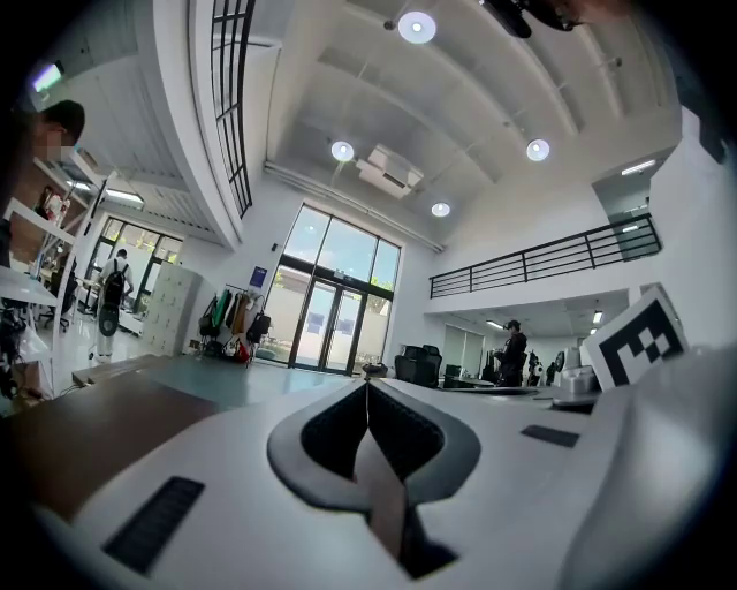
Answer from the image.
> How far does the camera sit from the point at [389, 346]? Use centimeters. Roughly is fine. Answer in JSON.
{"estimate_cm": 506}
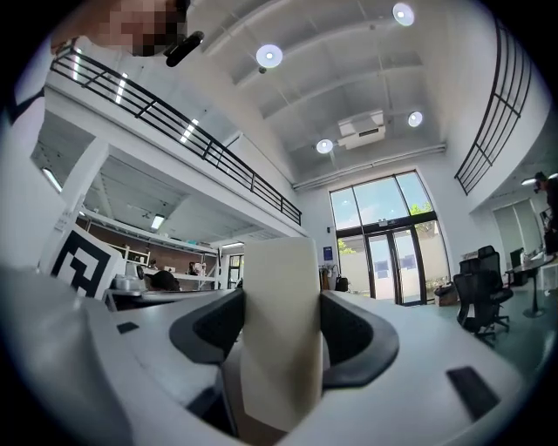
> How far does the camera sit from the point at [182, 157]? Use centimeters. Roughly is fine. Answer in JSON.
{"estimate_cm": 156}
